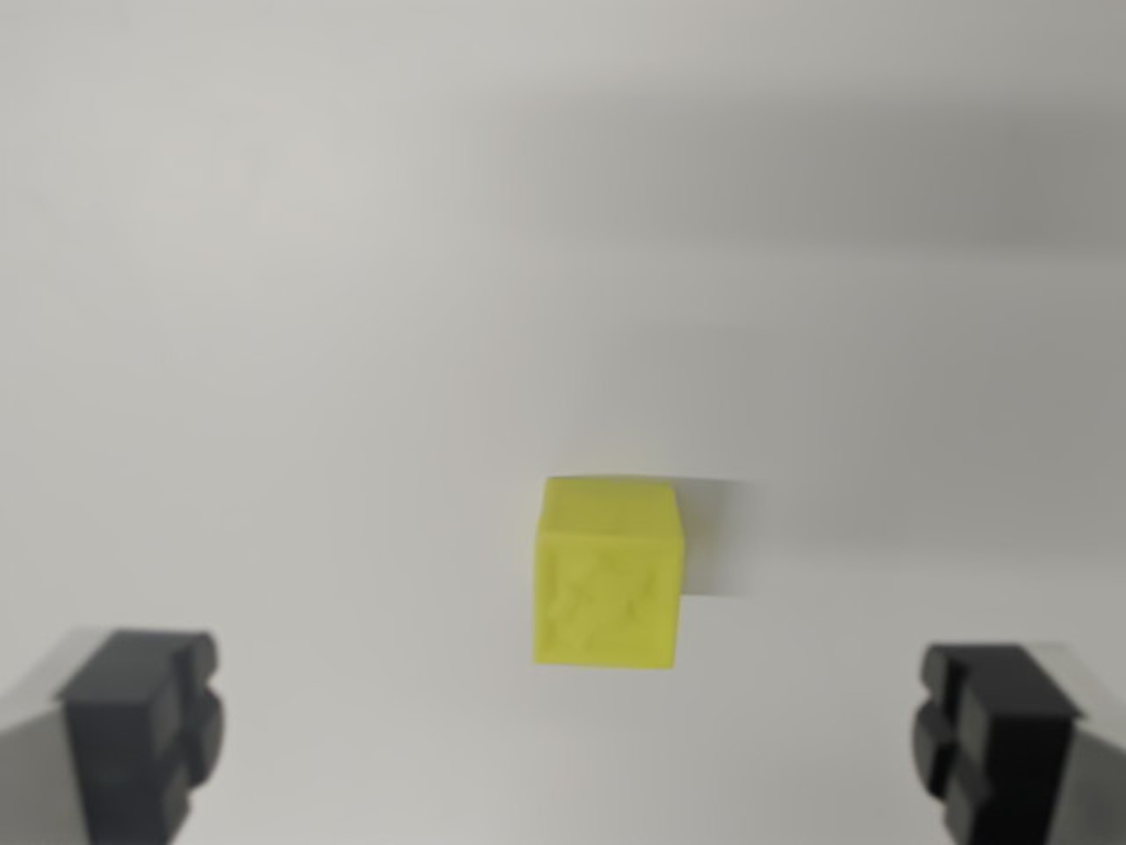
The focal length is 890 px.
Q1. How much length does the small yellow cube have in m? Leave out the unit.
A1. 0.08

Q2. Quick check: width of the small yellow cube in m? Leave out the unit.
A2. 0.05

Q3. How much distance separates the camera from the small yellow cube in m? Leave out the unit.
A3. 0.33

